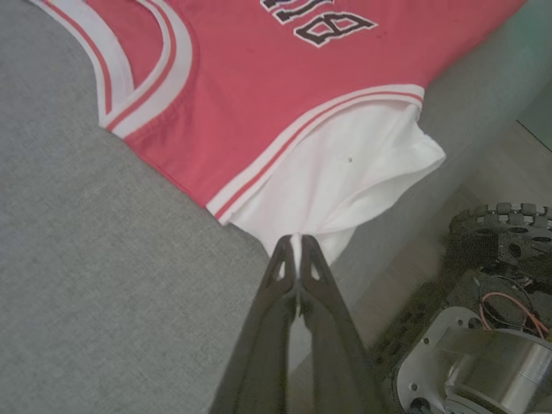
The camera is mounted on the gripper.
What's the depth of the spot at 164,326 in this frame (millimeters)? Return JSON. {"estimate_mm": 162}
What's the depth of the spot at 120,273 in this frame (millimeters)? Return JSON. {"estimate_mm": 163}
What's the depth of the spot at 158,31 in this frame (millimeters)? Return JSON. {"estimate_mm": 206}
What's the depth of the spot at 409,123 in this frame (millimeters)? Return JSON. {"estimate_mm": 151}
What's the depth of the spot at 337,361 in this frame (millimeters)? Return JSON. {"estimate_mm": 60}
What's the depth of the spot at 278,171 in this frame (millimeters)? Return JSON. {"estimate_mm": 161}
